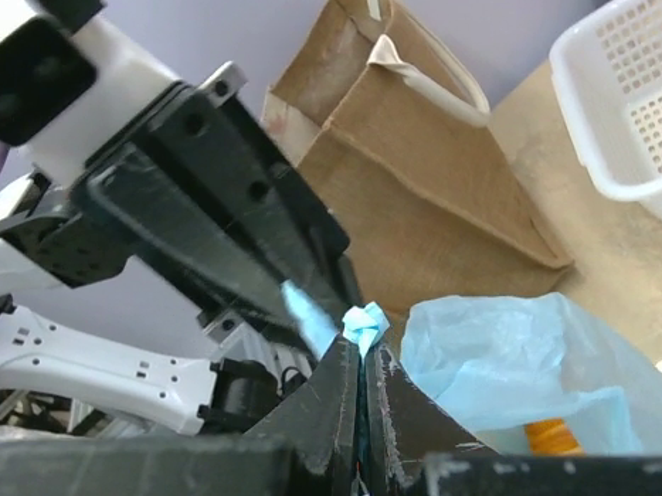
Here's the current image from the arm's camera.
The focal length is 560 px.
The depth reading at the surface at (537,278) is 51.3 cm.
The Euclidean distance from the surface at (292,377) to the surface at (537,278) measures 32.5 cm.
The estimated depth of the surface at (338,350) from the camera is 12.6 cm.
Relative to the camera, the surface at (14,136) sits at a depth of 18.6 cm.
